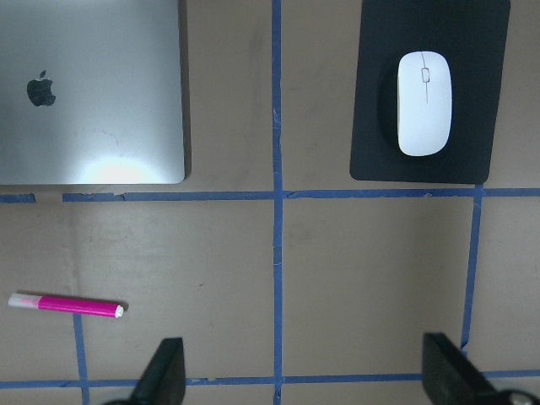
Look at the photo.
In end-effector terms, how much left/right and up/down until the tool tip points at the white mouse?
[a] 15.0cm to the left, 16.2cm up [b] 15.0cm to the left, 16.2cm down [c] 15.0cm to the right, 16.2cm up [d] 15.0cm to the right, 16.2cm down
c
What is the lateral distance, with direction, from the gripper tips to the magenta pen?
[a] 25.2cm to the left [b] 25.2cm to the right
a
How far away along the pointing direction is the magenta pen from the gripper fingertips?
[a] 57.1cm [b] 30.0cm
b
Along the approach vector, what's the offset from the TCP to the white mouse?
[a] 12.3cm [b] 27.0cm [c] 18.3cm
b
